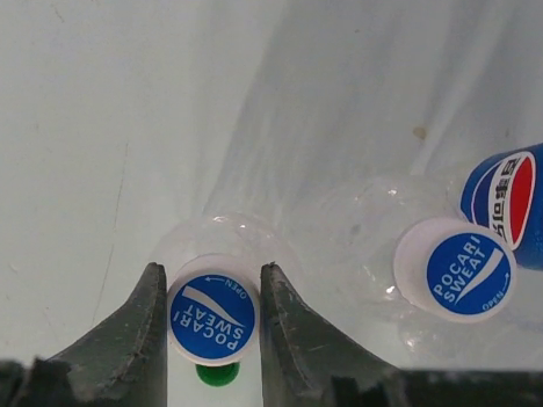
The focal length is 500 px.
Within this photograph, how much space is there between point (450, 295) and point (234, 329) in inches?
2.53

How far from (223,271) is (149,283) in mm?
21

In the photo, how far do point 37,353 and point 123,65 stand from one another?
213 mm

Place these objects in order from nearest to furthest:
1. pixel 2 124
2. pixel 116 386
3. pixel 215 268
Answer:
pixel 116 386, pixel 215 268, pixel 2 124

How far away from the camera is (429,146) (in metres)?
0.374

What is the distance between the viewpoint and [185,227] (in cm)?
35.0

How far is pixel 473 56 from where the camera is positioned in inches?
14.98

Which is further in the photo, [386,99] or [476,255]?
[386,99]

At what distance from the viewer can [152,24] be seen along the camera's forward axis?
0.353 metres

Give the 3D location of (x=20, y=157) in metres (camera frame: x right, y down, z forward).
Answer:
(-0.178, -0.033, 0.337)

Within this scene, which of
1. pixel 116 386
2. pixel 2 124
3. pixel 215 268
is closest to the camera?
pixel 116 386

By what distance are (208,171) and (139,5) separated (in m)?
0.129

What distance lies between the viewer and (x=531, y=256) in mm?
248

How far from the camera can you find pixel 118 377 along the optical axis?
0.069 m

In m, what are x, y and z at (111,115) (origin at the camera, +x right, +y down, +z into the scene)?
(-0.114, -0.063, 0.346)

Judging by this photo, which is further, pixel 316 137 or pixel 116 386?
pixel 316 137

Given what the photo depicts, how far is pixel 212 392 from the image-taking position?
349 millimetres

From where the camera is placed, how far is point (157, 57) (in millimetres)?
352

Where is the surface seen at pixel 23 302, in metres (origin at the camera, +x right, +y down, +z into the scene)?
(-0.175, 0.070, 0.334)

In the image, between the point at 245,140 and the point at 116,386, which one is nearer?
the point at 116,386

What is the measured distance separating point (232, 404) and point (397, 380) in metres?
0.340

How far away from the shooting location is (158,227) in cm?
34.8

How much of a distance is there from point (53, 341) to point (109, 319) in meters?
0.277
